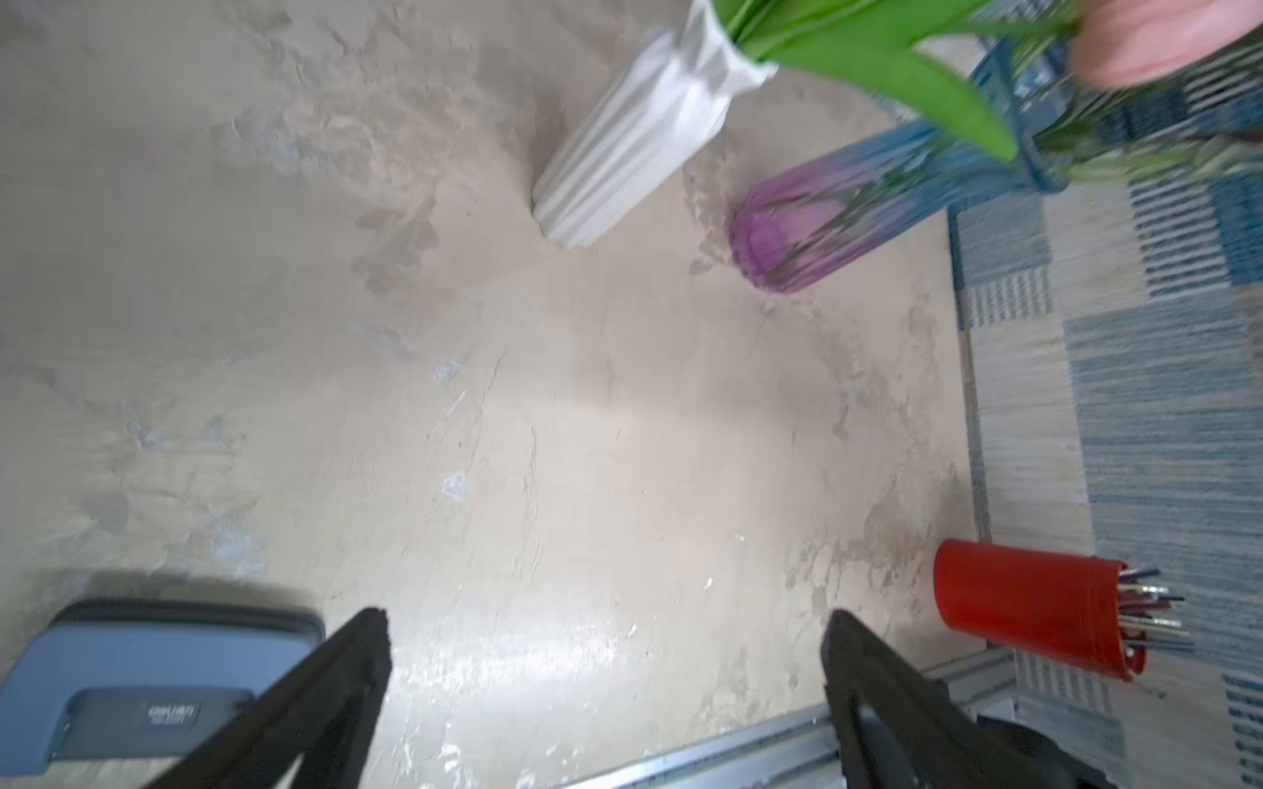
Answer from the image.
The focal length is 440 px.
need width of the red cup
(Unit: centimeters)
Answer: To fit around the red cup, the fingers should spread 10.7 cm.
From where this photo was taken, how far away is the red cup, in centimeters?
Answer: The depth at the red cup is 48.4 cm.
